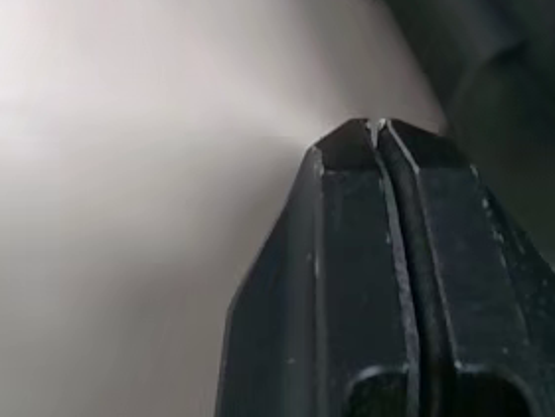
Operator: the depth at the spot at pixel column 291, row 64?
a) 61.3cm b) 11.5cm c) 35.1cm d) 20.1cm
Robot: b) 11.5cm
Operator: Based on this photo, what's the distance between the spot at pixel column 263, row 111 and the spot at pixel column 305, row 206?
a) 2.0cm b) 15.5cm c) 4.0cm d) 7.9cm
Robot: c) 4.0cm
Operator: How far does the spot at pixel column 162, row 159 lie from the point of view of this shot?
a) 10.3cm b) 1.6cm c) 3.0cm d) 5.5cm
Robot: a) 10.3cm
Operator: If I'm looking through this camera, how far away is the spot at pixel column 378, row 315?
a) 6.2cm b) 4.2cm c) 2.8cm d) 9.1cm
Robot: a) 6.2cm
Operator: Is it the spot at pixel column 305, row 206 or the spot at pixel column 263, row 111 that's closer to the camera?
a) the spot at pixel column 263, row 111 b) the spot at pixel column 305, row 206
Robot: b) the spot at pixel column 305, row 206
Operator: Tell me the distance from the viewpoint to the spot at pixel column 396, row 52.
a) 8.0cm b) 12.0cm
Robot: b) 12.0cm
